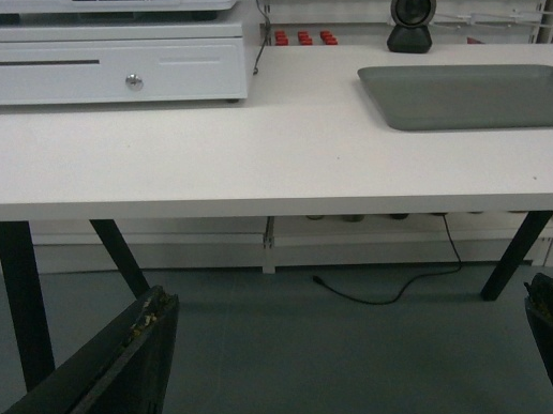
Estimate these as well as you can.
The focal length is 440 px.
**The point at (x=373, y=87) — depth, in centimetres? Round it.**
69

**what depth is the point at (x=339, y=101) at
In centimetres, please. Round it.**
64

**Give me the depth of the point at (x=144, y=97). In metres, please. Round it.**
0.61

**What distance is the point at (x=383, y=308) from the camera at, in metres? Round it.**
1.30

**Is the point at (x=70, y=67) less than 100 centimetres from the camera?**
Yes.

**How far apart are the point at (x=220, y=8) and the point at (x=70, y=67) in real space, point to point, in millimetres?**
217

